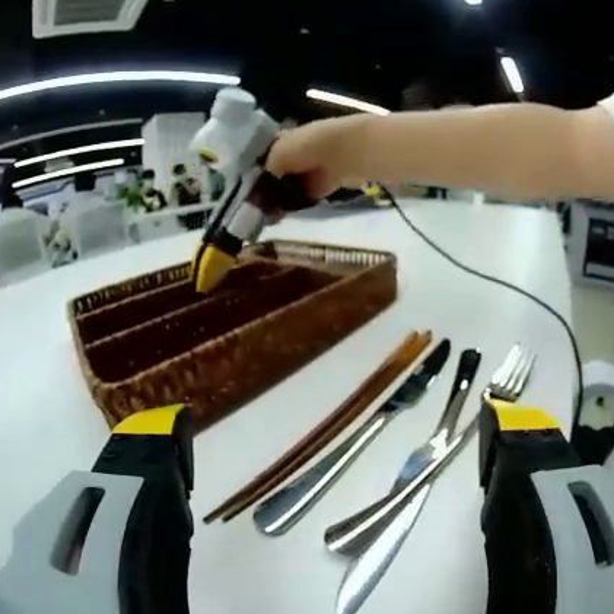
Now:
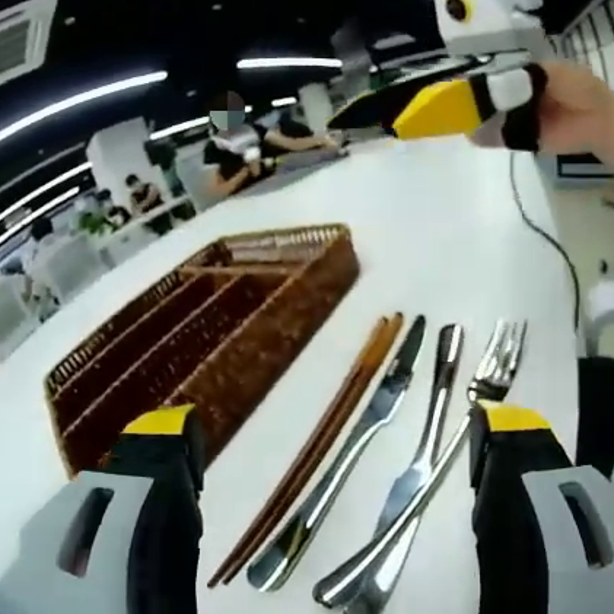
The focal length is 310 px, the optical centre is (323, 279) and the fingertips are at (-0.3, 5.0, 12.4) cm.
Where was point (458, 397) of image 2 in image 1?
[472, 401]
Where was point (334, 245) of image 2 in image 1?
[381, 267]
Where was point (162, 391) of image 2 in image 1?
[192, 344]
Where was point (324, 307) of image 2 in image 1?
[362, 313]
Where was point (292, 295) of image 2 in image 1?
[341, 293]
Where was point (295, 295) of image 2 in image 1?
[343, 294]
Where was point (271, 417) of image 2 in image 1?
[304, 385]
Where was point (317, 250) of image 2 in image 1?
[363, 268]
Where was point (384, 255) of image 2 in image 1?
[419, 291]
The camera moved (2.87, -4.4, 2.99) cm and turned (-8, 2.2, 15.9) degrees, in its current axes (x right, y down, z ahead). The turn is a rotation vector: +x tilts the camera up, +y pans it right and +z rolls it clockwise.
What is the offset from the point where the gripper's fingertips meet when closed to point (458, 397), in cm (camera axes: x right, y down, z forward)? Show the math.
Match in image 1: (472, 401)
Lens distortion: noticeable, but triangulation still works here
Without the rotation = (472, 401) rotated by (8, -2.2, -15.9) degrees = (473, 311)
Parallax in y = 311 - 397 = -86 px
Pixels from centre = 311 - 279 = 32 px
Depth = (focal length · move down - pixels from centre · move ahead) / parallax = (310 · (-4.4) - 32 · 2.99) / (-86) = (-1364 - 95.68) / (-86) = -1459.68 / (-86) = 17.0 cm
Right of the camera ≈ 8.5 cm
Down from the camera ≈ 7.4 cm
Offset = (right, down, depth) - fingertips = (8.5, 7.4, 17.0) - (-0.3, 5.0, 12.4) = (8.8, 2.4, 4.6) cm
Between the fingers? no
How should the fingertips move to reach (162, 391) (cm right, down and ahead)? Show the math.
Match in image 1: (192, 344)
Lens distortion: too large to triangulate
Depth ≈ 23.4 cm
Right of the camera ≈ -14.2 cm
Down from the camera ≈ 9.9 cm
Offset = (right, down, depth) - fingertips = (-14.2, 9.9, 23.4) - (-0.3, 5.0, 12.4) = (-13.9, 4.9, 11.0) cm
Between the fingers? no
